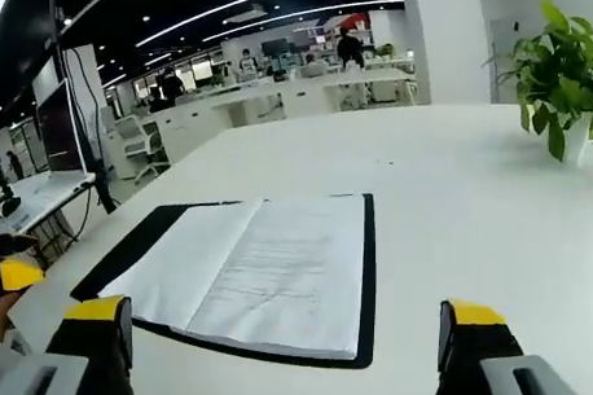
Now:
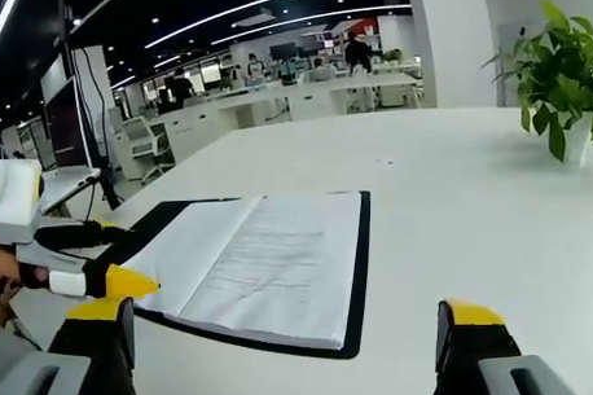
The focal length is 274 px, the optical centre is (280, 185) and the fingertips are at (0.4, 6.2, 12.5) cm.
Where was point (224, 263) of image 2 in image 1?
[229, 272]
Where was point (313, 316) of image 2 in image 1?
[324, 327]
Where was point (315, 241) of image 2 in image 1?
[321, 248]
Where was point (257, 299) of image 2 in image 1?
[265, 310]
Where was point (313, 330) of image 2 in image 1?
[324, 341]
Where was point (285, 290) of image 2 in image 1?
[294, 300]
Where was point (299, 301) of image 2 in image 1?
[309, 311]
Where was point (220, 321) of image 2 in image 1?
[230, 334]
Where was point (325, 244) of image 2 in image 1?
[331, 250]
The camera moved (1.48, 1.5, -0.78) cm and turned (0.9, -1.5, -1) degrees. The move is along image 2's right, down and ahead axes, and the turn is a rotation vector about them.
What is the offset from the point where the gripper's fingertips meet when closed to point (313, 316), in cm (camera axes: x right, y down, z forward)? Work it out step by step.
In image 1: (324, 327)
Lens distortion: too large to triangulate
Estimated depth ≈ 24.2 cm
Right of the camera ≈ 3.2 cm
Down from the camera ≈ 12.7 cm
Offset = (right, down, depth) - fingertips = (3.2, 12.7, 24.2) - (0.4, 6.2, 12.5) = (2.8, 6.5, 11.7) cm
Between the fingers? no
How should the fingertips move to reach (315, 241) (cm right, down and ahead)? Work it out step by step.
In image 1: (321, 248)
Lens distortion: small
Corrected for the turn = (321, 248) rotated by (-0.9, 1.5, 1) degrees = (327, 254)
Parallax in y = 254 - 241 = 13 px
Pixels from centre = 254 - 185 = 69 px
Depth = (focal length * move down - pixels from centre * move ahead) / parallax = (274 * 1.5 - 69 * (-0.78)) / 13 = (411 - (-53.82)) / 13 = 464.82 / 13 = 35.8 cm
Right of the camera ≈ 4.7 cm
Down from the camera ≈ 7.4 cm
Offset = (right, down, depth) - fingertips = (4.7, 7.4, 35.8) - (0.4, 6.2, 12.5) = (4.3, 1.2, 23.3) cm
Between the fingers? no
